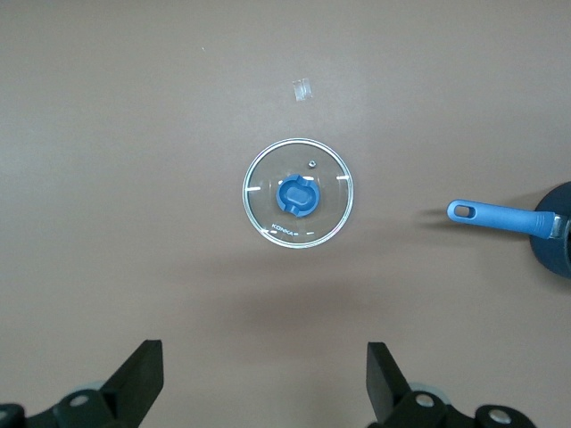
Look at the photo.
The real width of the handle is roughly 3cm.
The handle appears at a camera distance of 45cm.
